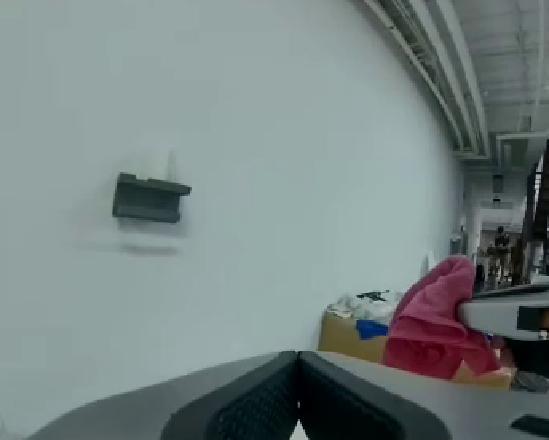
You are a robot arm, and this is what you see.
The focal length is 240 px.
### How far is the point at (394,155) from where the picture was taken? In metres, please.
1.46 m

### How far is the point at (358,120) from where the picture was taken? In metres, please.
1.15 m

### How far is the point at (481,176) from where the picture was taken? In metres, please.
3.45 m

